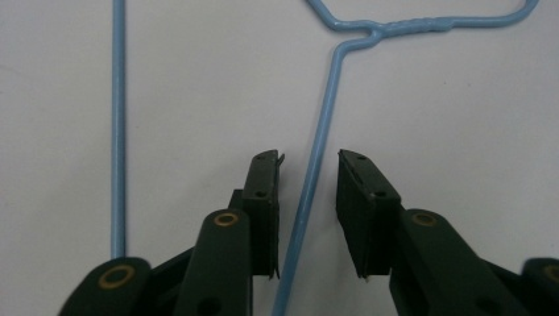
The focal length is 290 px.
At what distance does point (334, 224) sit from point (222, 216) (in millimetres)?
56

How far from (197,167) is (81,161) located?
0.159ft

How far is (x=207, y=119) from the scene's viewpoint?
0.120 meters

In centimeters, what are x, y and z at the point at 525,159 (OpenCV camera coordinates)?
(9.6, 0.1, 11.1)

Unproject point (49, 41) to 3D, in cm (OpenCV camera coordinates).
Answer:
(-10.7, -5.4, 13.2)

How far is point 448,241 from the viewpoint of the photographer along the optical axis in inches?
2.37

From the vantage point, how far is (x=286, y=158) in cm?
11.4

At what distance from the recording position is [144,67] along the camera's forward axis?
0.127 m

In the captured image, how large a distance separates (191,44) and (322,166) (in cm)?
8.1

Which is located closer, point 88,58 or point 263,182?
point 263,182

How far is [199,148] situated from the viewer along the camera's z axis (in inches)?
4.59

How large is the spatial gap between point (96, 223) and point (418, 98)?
0.139 metres

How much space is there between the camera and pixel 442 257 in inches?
2.22

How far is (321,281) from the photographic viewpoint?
0.336 feet

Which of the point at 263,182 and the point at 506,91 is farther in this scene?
the point at 506,91

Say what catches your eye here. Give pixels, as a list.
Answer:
- hanger (324, 119)

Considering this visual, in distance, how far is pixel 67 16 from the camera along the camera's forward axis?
13.5cm
